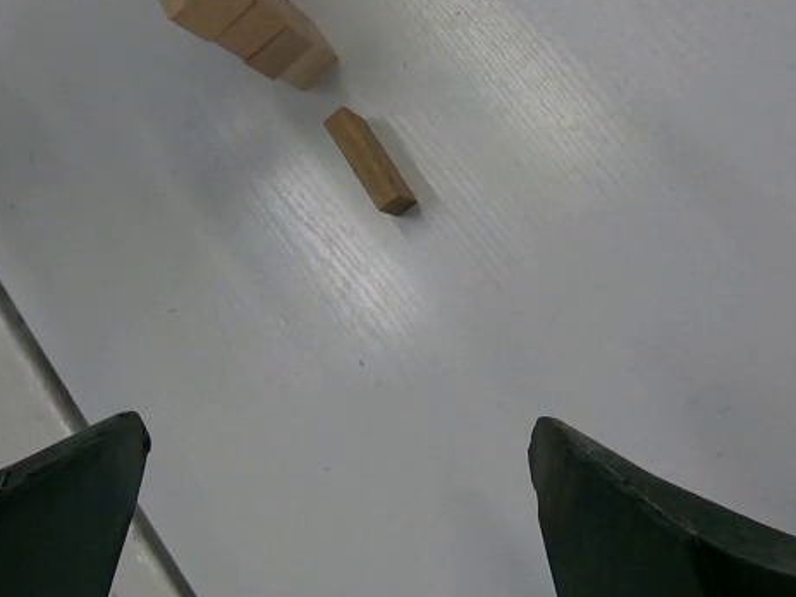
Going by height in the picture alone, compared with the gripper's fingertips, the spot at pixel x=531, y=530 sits lower.
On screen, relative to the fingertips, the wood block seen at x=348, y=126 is higher.
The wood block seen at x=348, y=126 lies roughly 9.8 in from the fingertips.
